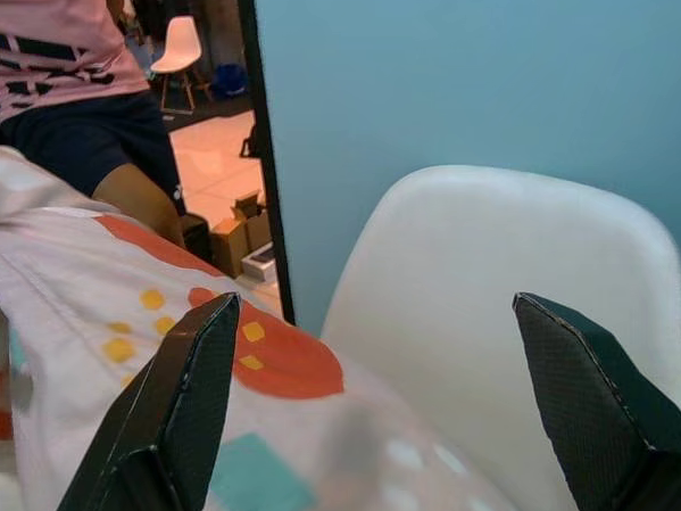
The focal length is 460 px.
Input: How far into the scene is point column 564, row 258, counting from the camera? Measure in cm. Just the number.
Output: 33.3
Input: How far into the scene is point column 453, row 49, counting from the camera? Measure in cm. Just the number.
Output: 36.8
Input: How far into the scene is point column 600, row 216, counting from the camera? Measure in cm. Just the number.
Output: 31.4
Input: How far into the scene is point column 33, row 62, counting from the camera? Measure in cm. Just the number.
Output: 87.2
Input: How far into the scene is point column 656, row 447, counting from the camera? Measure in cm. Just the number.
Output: 6.7
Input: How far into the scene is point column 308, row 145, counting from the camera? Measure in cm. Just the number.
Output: 51.5
